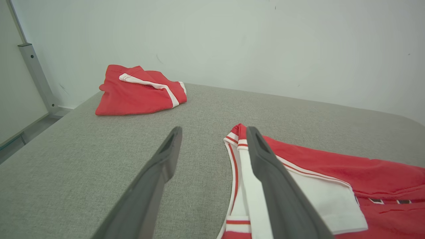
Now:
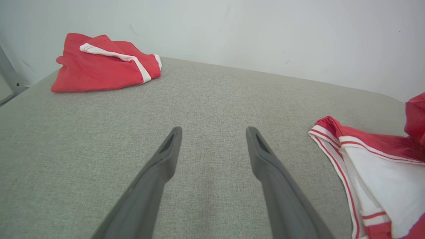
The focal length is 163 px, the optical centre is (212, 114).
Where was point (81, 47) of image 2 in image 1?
[120, 77]
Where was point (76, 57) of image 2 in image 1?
[116, 85]
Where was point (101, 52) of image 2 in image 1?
[137, 81]
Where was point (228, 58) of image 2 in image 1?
[243, 82]
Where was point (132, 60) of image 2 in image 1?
[163, 88]
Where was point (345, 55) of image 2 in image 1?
[356, 78]
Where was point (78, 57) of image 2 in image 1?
[118, 85]
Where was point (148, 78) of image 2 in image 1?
[177, 103]
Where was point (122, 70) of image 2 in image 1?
[155, 97]
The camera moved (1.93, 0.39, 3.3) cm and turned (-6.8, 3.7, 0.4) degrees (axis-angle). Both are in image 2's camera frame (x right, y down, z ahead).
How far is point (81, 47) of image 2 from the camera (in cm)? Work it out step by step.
Same point in image 1: (120, 77)
Lens distortion: too large to triangulate
Estimated depth ~ 29.1 cm
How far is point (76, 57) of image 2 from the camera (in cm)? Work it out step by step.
Same point in image 1: (116, 85)
Lens distortion: too large to triangulate
Estimated depth ~ 28.0 cm
